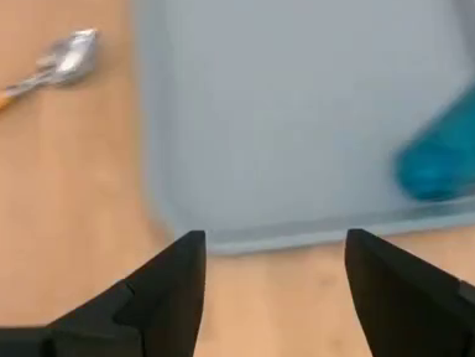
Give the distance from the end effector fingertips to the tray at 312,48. 32.1 cm
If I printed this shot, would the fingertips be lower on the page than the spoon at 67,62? yes
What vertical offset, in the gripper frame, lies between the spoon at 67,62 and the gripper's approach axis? 2.7 cm up
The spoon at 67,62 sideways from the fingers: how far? 15.8 cm to the left
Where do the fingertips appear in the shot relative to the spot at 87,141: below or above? below
